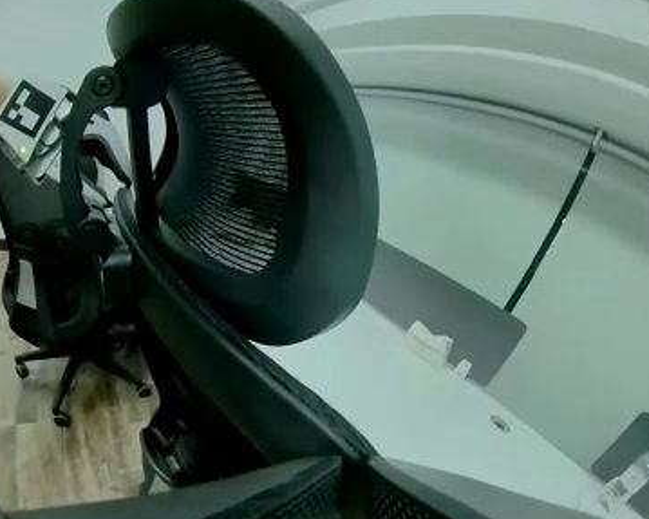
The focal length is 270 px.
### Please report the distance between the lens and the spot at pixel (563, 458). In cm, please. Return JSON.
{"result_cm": 45.8}

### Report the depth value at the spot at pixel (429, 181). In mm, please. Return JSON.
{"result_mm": 1231}

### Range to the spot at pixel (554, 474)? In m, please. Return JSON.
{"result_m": 0.391}

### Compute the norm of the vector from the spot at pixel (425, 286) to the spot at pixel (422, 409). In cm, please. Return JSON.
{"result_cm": 44.6}

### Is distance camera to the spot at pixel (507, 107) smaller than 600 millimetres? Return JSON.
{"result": false}

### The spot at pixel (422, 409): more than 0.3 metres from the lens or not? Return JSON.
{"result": true}

